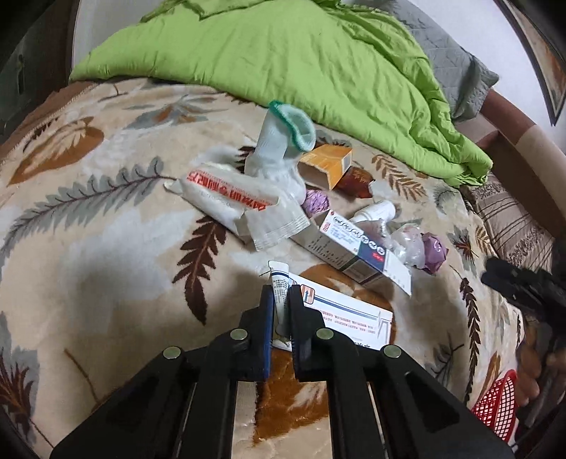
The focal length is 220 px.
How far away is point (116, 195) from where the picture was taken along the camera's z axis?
15.7cm

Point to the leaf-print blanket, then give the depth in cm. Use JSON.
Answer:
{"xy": [106, 247], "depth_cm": 12.8}

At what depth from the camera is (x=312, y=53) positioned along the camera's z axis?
369 millimetres

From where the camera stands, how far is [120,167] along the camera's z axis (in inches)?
6.87

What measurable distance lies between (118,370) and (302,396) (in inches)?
4.75

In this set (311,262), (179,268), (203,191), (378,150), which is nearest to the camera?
(179,268)

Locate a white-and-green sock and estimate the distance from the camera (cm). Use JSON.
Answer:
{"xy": [283, 141], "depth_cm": 16.8}

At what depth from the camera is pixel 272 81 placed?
34.9 cm

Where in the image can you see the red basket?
(494, 406)

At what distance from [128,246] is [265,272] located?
0.112 metres

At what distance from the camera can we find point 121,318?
10.6 cm

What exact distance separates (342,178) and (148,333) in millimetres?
265

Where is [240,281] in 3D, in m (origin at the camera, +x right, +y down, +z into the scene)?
(-0.031, 0.035, 0.157)

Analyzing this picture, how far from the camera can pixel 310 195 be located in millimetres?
220

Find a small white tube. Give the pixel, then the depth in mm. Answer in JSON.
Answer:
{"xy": [279, 290], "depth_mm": 120}

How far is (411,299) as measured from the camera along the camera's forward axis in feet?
0.673

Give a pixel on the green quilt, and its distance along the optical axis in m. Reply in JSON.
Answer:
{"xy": [301, 67], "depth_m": 0.360}

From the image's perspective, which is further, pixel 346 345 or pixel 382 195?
pixel 382 195

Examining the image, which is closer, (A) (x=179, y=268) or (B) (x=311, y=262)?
(A) (x=179, y=268)

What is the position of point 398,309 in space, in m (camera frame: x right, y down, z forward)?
(0.119, 0.075, 0.191)

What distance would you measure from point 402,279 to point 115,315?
0.234m

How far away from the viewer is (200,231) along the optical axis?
0.169m

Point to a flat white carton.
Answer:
(348,323)
